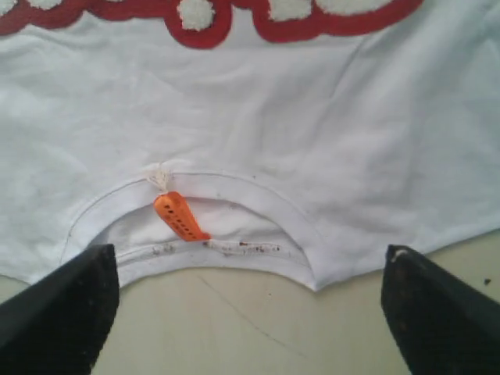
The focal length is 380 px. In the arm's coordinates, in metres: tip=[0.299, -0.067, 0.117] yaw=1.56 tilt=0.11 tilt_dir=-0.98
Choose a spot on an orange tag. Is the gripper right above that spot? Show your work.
Orange tag: at (173, 208)
Where the gripper would land: (270, 134)
Offset right in the picture: about -0.061 m
Offset up in the picture: about -0.046 m
Picture right, in the arm's axes = (cos(yaw), sin(yaw)) = (cos(1.56), sin(1.56)) = (0.011, 1.000)
Picture up, in the arm's axes = (-sin(yaw), cos(yaw)) = (-1.000, 0.011)
Move = offset right * picture right + offset up * picture up = -0.061 * (0.011, 1.000) + (-0.046) * (-1.000, 0.011) = (0.045, -0.062) m
Target = tip + move = (0.299, -0.067) + (0.045, -0.062) = (0.344, -0.129) m
Length of the move = sqrt(0.045^2 + (-0.062)^2) = 0.077 m
Lined up (within 0.02 m)? 0.077 >= 0.02, so no
